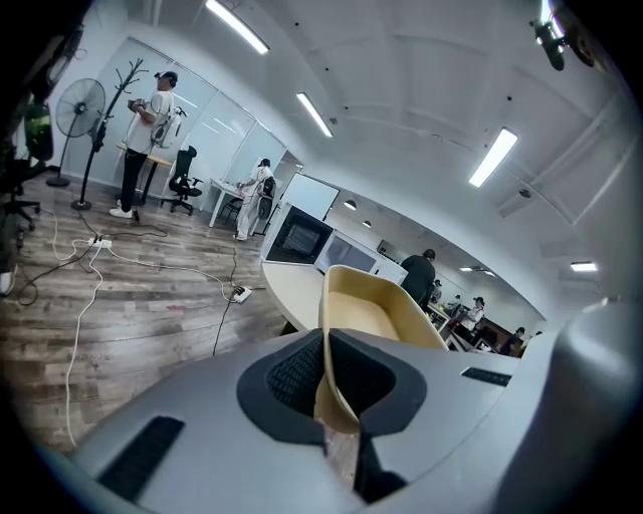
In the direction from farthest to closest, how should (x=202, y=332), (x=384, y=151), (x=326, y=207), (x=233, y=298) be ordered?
(x=384, y=151), (x=326, y=207), (x=233, y=298), (x=202, y=332)

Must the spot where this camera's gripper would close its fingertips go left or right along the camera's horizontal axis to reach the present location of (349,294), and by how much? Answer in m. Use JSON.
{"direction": "right", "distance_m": 0.026}

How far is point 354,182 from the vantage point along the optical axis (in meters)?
3.657

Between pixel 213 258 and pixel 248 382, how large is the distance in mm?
2041

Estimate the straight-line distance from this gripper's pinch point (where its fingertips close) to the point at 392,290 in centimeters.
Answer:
10.8

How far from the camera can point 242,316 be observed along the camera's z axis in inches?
44.90

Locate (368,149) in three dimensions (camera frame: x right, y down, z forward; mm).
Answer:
(1194, -2814, 3408)

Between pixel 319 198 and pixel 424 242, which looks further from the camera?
pixel 424 242

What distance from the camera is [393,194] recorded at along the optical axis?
10.526 ft

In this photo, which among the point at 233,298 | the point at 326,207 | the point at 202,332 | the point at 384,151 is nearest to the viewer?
the point at 202,332

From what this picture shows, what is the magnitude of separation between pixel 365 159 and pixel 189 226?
162.27 inches

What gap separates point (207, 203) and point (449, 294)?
6.371 m

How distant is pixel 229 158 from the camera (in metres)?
2.639

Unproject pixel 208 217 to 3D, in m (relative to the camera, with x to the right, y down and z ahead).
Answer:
(-2.356, -0.800, 2.649)

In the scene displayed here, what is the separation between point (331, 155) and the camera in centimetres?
394.4

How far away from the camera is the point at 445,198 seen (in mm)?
2588

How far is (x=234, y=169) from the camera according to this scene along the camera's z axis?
2.863 meters

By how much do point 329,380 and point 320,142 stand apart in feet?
16.926

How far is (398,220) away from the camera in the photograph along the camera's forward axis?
3.856 m

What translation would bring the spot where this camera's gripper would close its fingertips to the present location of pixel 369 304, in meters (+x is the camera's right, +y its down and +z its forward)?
(0.053, 0.010, 0.078)

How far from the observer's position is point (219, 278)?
1.390m

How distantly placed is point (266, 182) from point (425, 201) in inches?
128.34

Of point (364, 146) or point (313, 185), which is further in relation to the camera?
point (364, 146)

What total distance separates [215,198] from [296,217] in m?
3.468

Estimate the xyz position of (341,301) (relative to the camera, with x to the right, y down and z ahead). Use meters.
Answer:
(0.022, 0.055, 0.176)

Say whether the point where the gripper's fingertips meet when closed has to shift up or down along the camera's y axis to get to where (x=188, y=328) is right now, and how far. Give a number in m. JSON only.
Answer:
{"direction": "down", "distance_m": 0.424}

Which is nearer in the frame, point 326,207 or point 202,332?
point 202,332
